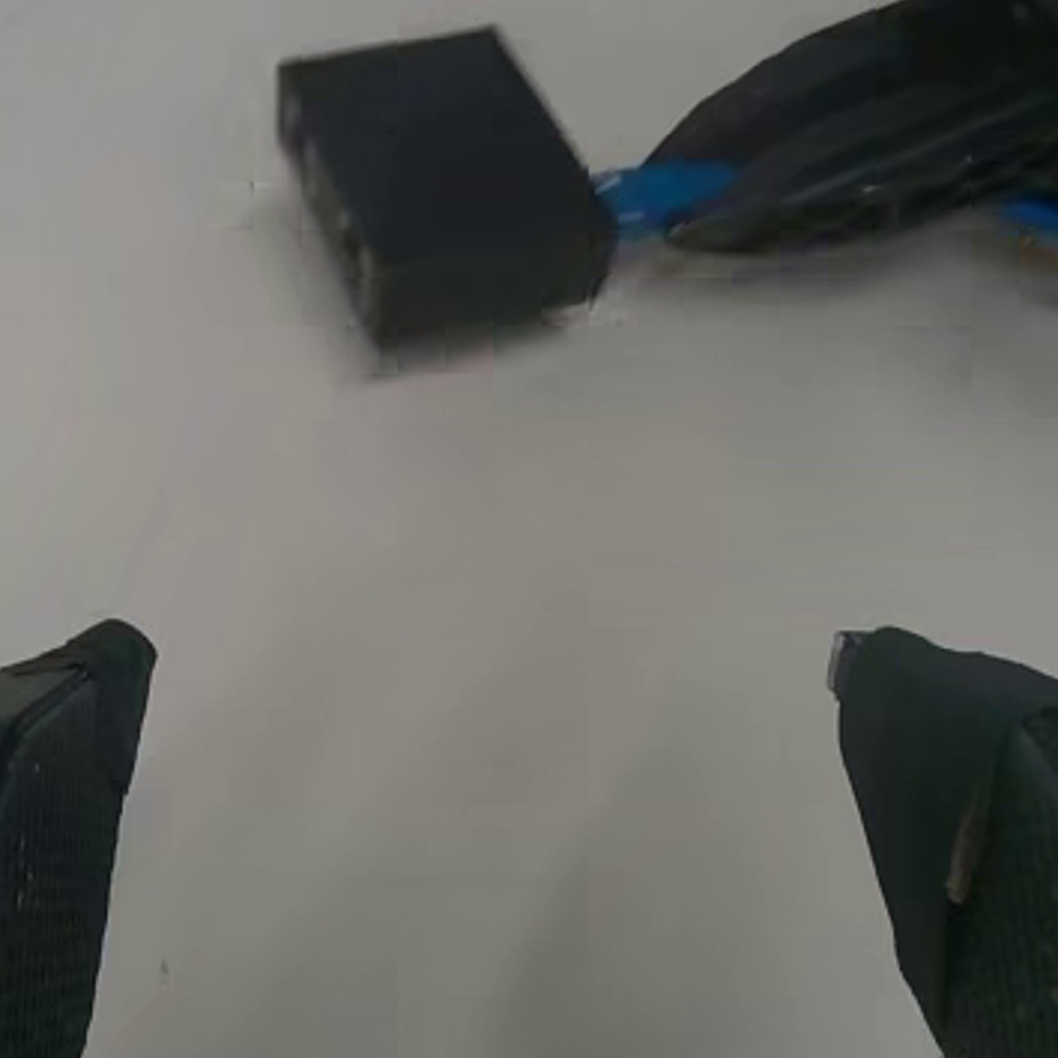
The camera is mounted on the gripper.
range to the box at <443, 180>:
203mm
the box at <443, 180> measured width:
48mm
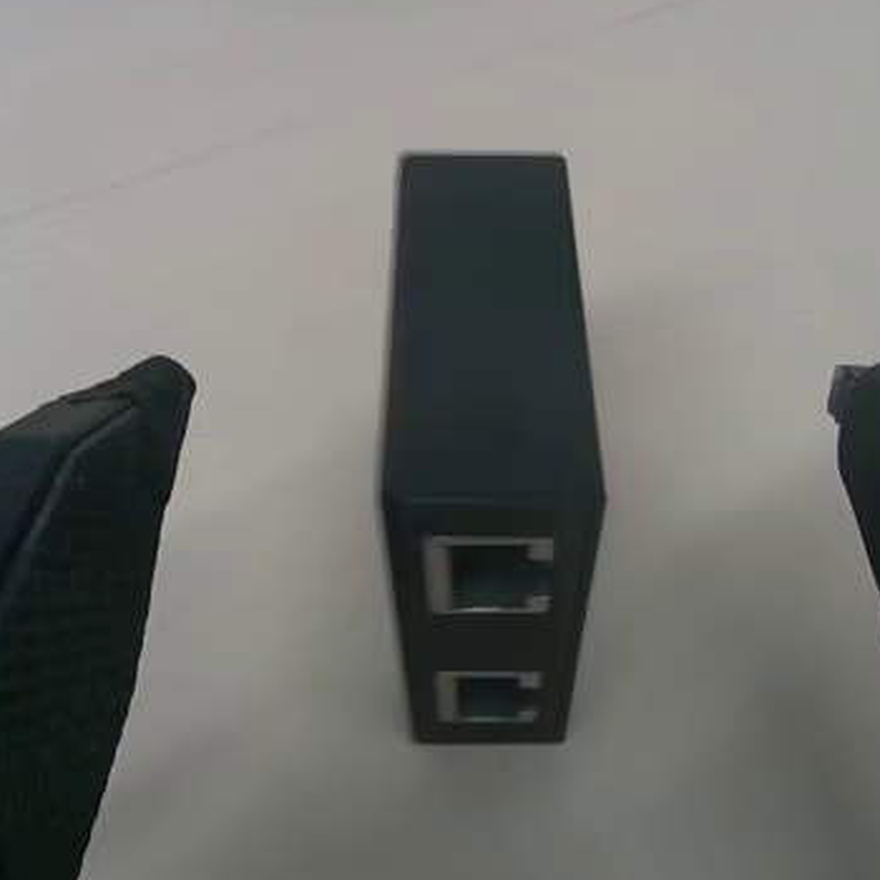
range to the small black box at <494, 461>:
87mm
the small black box at <494, 461> measured width:
19mm
